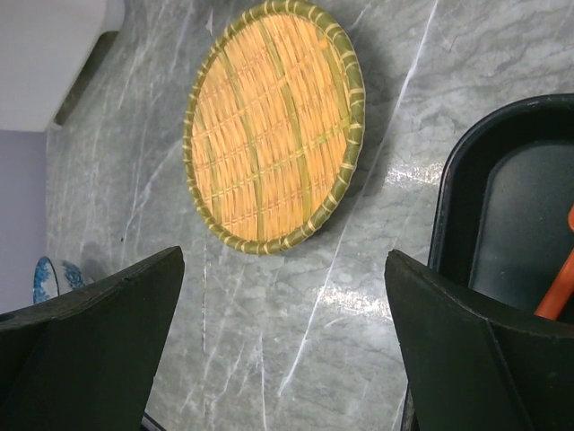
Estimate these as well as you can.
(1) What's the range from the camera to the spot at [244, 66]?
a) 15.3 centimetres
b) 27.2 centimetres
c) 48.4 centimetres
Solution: b) 27.2 centimetres
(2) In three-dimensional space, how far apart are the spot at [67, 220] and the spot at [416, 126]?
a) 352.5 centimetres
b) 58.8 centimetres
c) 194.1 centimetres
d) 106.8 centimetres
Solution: b) 58.8 centimetres
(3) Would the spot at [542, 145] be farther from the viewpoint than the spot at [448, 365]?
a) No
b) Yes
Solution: b) Yes
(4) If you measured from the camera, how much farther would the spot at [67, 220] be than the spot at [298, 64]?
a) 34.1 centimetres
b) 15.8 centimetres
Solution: a) 34.1 centimetres
